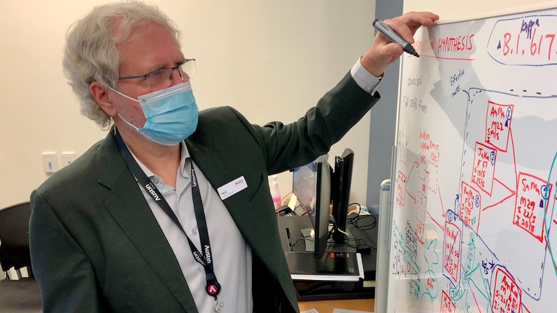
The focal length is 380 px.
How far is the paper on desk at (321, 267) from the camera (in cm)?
148.6
